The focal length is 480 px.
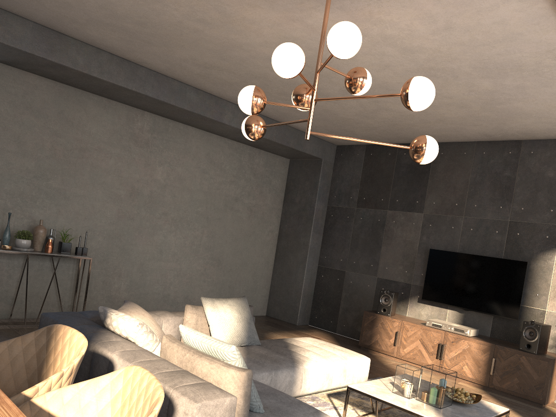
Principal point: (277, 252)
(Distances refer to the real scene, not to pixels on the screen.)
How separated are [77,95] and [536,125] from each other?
5249 mm

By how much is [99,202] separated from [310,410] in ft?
13.8

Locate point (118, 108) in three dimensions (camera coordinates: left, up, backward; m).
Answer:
(2.00, 1.81, -6.01)

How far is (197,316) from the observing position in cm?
417

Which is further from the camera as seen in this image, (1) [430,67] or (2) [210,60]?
(2) [210,60]

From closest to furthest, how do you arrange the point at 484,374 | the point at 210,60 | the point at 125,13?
the point at 125,13 < the point at 210,60 < the point at 484,374

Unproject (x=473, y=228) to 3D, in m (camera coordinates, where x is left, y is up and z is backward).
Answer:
(-2.57, 0.31, -6.32)

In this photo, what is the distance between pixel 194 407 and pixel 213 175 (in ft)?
17.6

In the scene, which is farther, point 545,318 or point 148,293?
point 148,293

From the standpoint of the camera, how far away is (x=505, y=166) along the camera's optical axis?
20.0 ft

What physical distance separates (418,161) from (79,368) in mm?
2549

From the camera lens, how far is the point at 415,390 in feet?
12.2

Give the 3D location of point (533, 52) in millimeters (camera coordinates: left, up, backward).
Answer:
(-1923, 1506, -3610)

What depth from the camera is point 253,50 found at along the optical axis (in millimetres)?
4415

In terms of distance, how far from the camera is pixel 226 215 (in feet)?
24.5

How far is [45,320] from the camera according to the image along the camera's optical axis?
3.46 m

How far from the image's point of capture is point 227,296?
771 centimetres

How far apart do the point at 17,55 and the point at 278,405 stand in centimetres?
420

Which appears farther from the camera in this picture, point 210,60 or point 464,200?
point 464,200

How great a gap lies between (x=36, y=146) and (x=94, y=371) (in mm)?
3559

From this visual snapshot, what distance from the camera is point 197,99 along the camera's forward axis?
5.95 meters

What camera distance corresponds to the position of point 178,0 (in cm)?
365

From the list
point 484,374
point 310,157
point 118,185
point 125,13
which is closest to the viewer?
point 125,13
